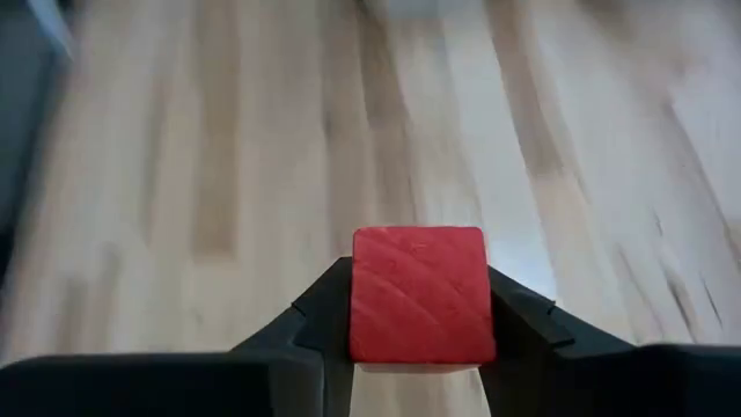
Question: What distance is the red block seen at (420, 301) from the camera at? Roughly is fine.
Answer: 3 inches.

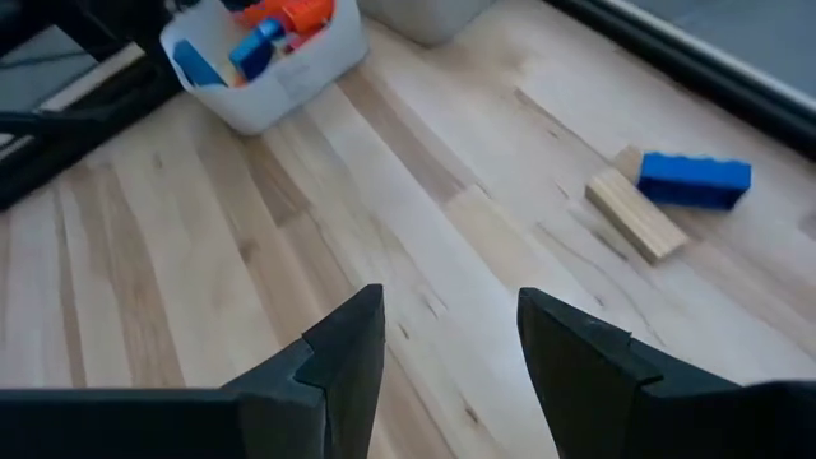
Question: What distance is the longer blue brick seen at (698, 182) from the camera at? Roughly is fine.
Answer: 11 inches.

